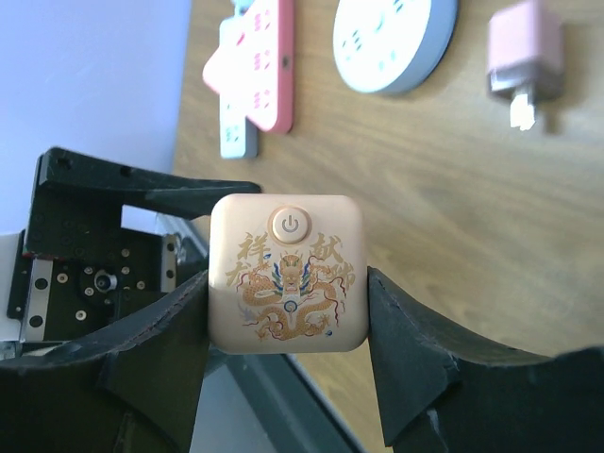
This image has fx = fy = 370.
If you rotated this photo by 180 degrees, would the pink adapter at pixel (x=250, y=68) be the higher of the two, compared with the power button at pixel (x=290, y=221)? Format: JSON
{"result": "no"}
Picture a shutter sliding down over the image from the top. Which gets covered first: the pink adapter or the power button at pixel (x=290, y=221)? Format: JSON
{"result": "the pink adapter"}
